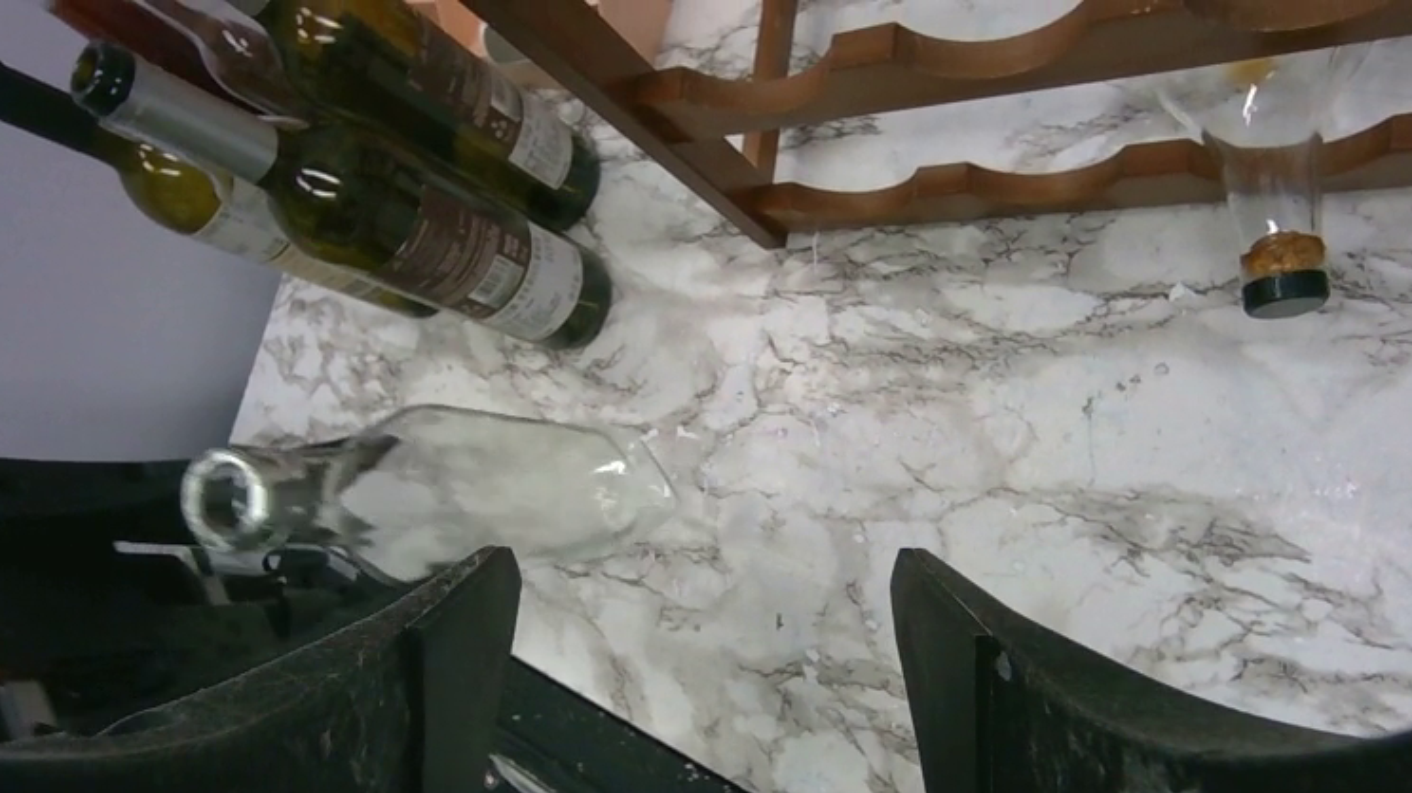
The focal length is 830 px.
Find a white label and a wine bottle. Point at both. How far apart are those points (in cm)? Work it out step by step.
White label: at (534, 313), depth ~ 49.9 cm
Wine bottle: at (378, 213), depth ~ 40.2 cm
Gap in the image plane ~ 6.2 cm
Depth gap = 49.9 - 40.2 = 9.7 cm
Total distance = sqrt(gap in the image plane**2 + depth gap**2) = sqrt(6.2**2 + 9.7**2) = 11.5 cm
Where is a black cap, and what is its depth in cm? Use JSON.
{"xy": [1283, 295], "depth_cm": 31.1}
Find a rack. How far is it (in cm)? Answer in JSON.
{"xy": [885, 67], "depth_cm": 31.1}
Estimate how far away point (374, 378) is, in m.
0.67
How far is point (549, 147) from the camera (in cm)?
52.5
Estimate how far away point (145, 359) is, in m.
0.71
